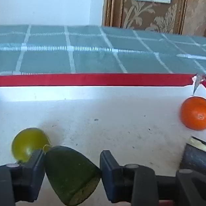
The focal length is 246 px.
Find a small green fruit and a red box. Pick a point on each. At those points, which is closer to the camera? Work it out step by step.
Small green fruit: pixel (27, 144), depth ≈ 19.8 cm
Red box: pixel (80, 79), depth ≈ 30.8 cm
Depths: 19.8 < 30.8
Answer: small green fruit
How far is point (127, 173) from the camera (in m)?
0.102
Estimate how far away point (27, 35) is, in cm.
53.4
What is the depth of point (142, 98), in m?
0.323
